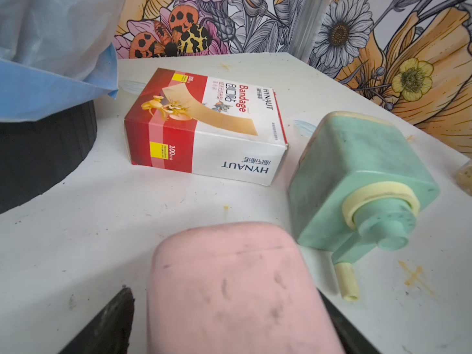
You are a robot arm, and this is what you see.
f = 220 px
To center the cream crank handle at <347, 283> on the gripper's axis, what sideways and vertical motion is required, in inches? 3.1 to the right, then 1.2 down
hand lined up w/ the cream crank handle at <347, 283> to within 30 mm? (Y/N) N
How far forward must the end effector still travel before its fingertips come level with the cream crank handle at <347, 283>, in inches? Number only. 1.3
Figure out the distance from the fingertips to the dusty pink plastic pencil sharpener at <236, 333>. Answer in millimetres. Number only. 43
